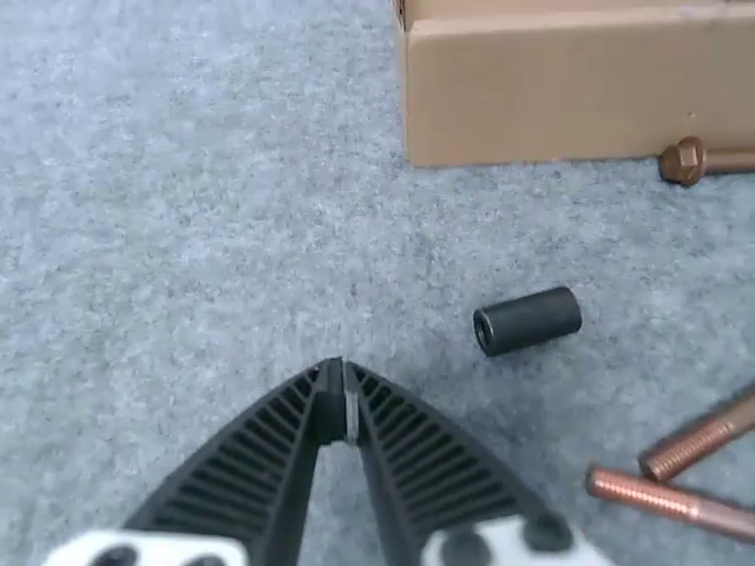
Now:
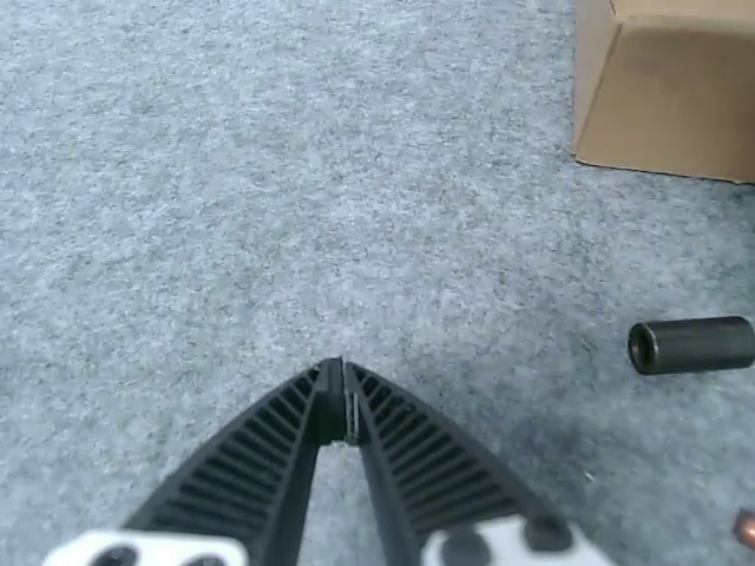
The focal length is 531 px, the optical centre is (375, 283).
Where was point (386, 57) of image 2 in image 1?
[222, 92]
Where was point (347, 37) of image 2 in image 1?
[181, 78]
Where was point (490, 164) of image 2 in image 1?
[332, 181]
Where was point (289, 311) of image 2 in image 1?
[145, 365]
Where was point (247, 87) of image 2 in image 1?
[82, 144]
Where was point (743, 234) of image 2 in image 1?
[565, 207]
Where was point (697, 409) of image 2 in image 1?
[543, 379]
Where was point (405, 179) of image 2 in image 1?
[252, 210]
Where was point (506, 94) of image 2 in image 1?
[341, 111]
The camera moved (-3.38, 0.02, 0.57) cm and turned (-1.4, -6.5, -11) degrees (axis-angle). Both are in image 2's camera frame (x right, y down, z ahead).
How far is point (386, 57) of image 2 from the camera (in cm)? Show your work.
Same point in image 1: (222, 92)
Lens distortion: small
Corrected for the turn = (222, 92) rotated by (1.4, 6.5, 11) degrees = (324, 62)
Parallax in x = 324 - 386 = -62 px
Pixels from centre = 324 - 375 = -51 px
Depth = (focal length * move right - pixels from centre * move ahead) / parallax = (531 * (-3.38) - (-51) * 0.57) / (-62) = (-1794.78 - (-29.07)) / (-62) = -1765.71 / (-62) = 28.5 cm
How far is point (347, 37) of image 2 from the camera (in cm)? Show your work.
Same point in image 1: (181, 78)
Lens distortion: small
Corrected for the turn = (181, 78) rotated by (1.4, 6.5, 11) degrees = (287, 42)
Parallax in x = 287 - 347 = -60 px
Pixels from centre = 287 - 375 = -88 px
Depth = (focal length * move right - pixels from centre * move ahead) / parallax = (531 * (-3.38) - (-88) * 0.57) / (-60) = (-1794.78 - (-50.16)) / (-60) = -1744.62 / (-60) = 29.1 cm
